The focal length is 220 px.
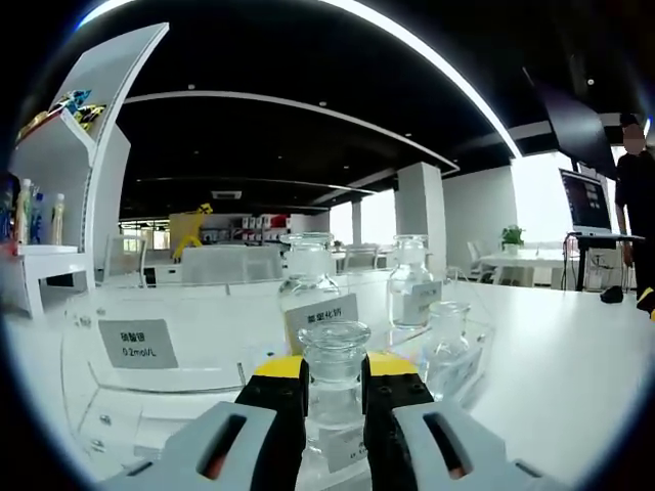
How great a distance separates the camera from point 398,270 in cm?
20.0

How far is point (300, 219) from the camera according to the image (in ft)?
17.399

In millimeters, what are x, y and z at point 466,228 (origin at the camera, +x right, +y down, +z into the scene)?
(3057, -475, 4352)

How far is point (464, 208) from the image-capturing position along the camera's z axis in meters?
4.385

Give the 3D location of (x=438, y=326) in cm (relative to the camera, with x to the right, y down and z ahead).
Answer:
(8.9, 6.6, 16.1)

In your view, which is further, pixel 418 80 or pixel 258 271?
pixel 418 80

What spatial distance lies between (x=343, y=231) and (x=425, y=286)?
524.7 cm

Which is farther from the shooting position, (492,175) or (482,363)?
(492,175)

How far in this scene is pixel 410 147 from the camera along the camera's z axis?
356.4 centimetres

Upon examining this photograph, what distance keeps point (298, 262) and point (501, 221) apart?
4.973 meters

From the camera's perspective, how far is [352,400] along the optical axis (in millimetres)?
96

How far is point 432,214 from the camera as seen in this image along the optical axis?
3986mm

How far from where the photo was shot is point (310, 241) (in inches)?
5.66

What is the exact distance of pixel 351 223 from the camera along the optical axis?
5.479 m

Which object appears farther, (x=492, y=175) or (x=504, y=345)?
(x=492, y=175)

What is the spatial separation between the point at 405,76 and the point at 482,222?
139.54 inches

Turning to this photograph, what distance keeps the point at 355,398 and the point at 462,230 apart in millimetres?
5306
